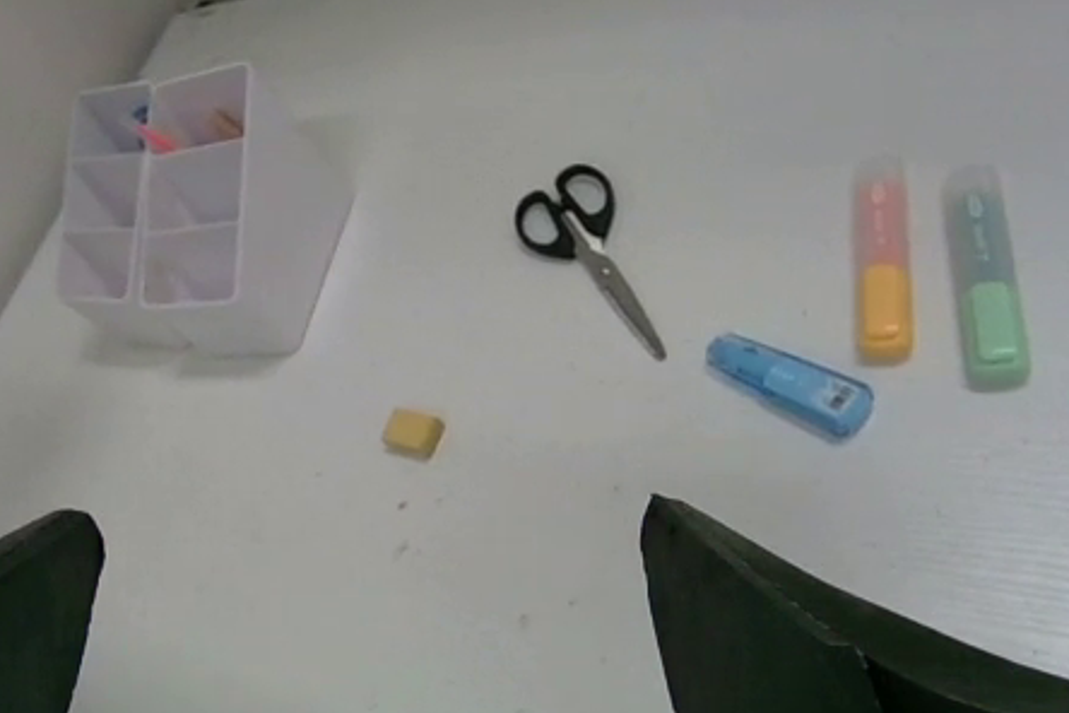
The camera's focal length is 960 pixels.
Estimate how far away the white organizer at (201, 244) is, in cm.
66.0
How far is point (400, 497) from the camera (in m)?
0.56
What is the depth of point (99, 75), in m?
1.01
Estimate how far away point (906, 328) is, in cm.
44.1
